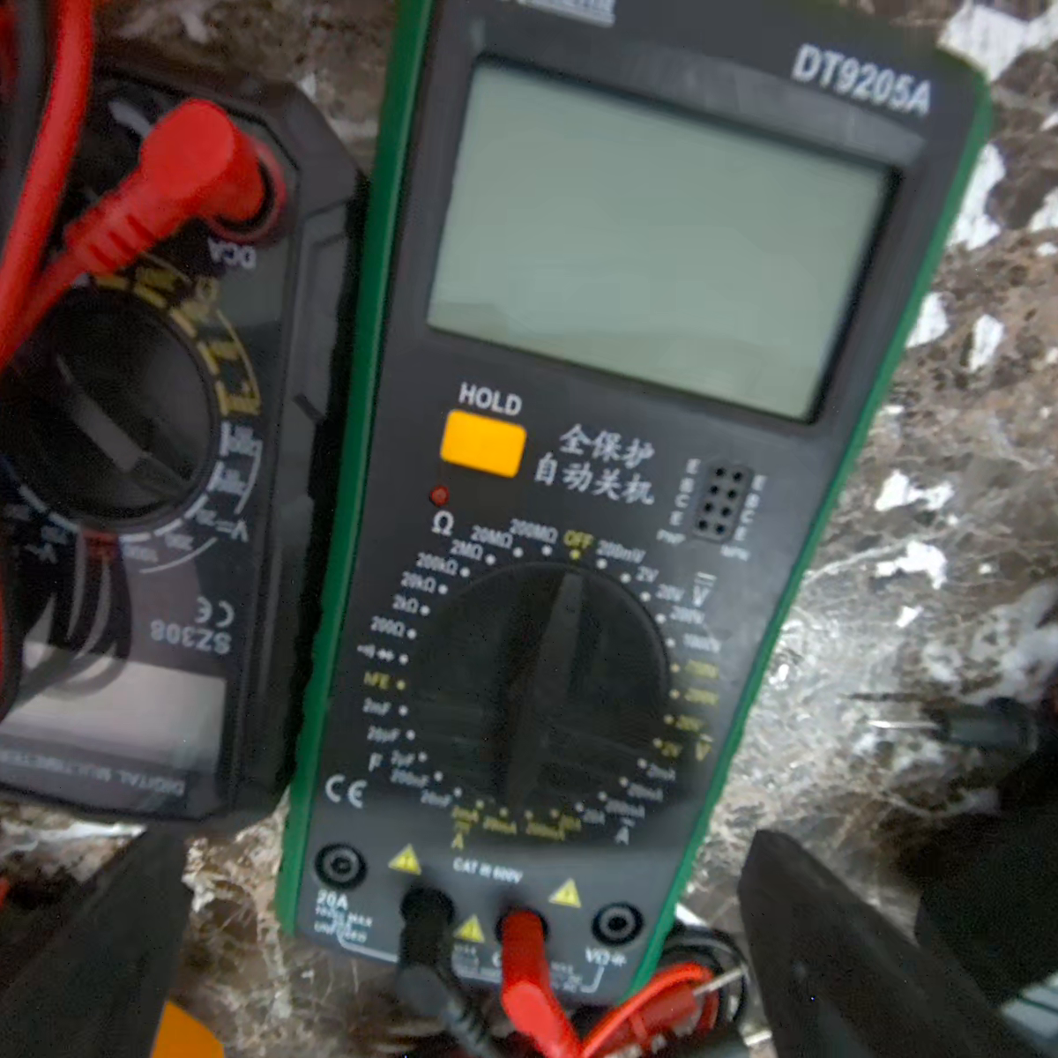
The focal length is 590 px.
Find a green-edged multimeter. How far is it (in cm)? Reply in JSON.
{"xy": [670, 182], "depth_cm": 8.4}
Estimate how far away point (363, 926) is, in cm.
11.5
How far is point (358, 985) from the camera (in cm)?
15.2
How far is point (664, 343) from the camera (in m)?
0.089
